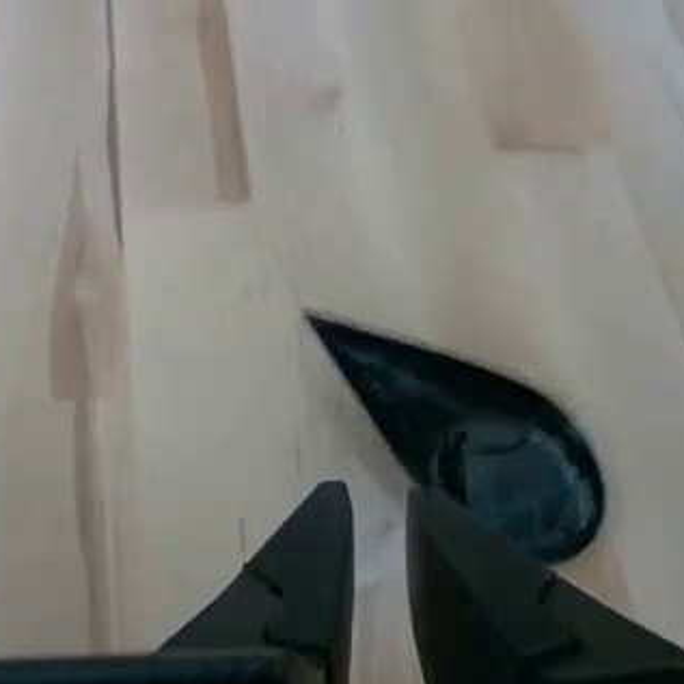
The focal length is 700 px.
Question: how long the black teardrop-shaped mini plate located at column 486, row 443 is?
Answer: 96 millimetres.

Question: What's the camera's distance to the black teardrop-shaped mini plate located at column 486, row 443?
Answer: 199 millimetres.

